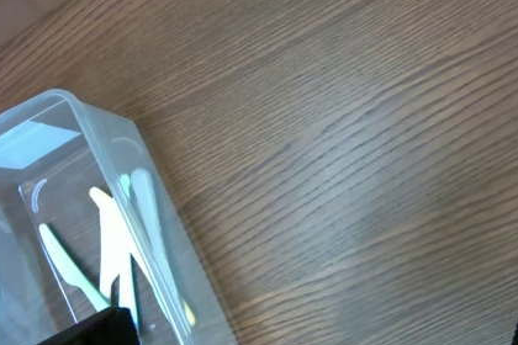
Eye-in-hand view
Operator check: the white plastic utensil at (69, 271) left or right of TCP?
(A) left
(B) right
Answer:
(A)
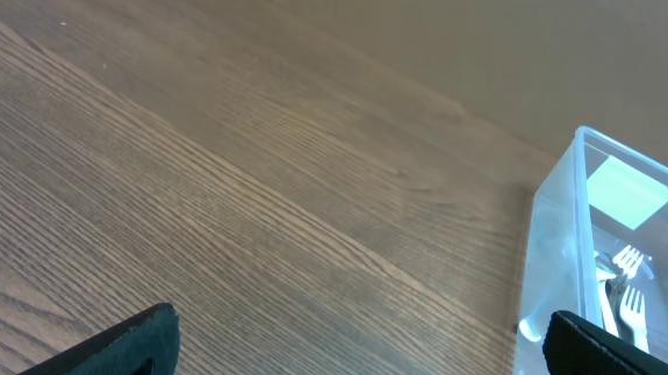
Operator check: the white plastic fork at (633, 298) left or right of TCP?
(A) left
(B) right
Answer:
(B)
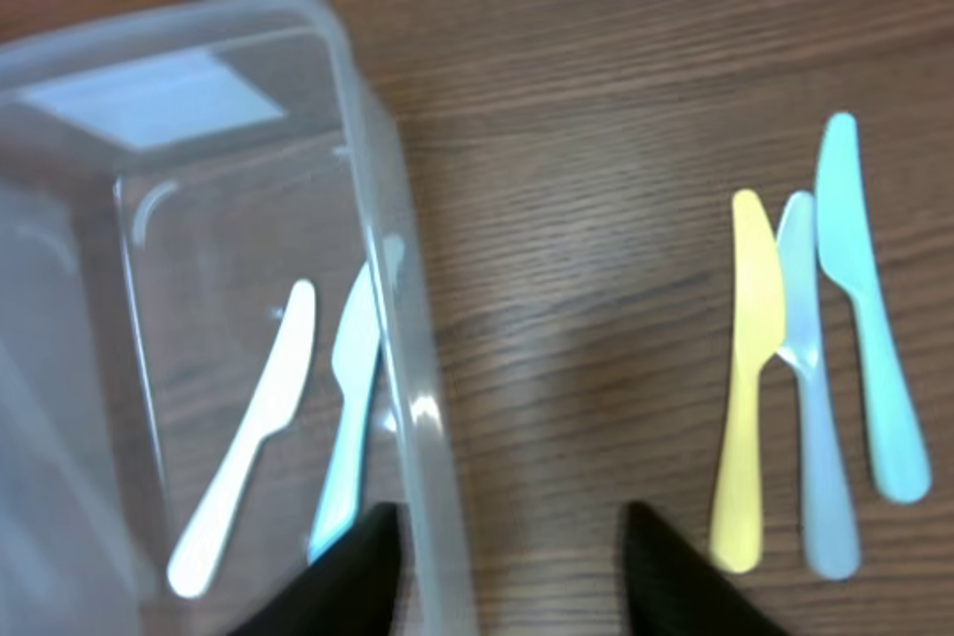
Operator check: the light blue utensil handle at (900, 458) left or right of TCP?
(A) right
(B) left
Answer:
(A)
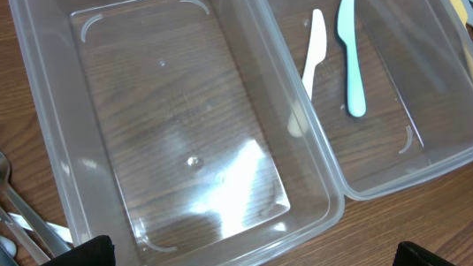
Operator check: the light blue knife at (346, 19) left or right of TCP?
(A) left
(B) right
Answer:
(B)
